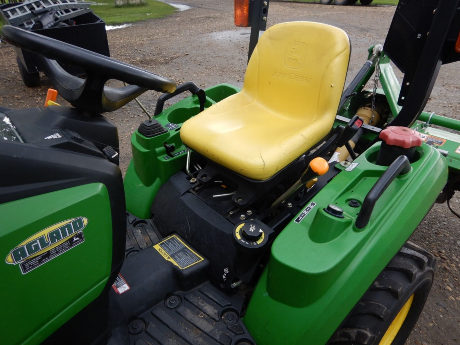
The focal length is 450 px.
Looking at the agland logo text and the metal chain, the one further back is the metal chain.
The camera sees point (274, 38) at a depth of 137.0 cm.
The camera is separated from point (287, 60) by 134.1 cm.
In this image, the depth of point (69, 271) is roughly 85.5 cm.
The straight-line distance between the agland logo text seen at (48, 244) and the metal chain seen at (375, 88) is 132.9 cm.
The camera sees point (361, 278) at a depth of 98.4 cm.
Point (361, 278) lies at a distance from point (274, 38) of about 76.0 cm.
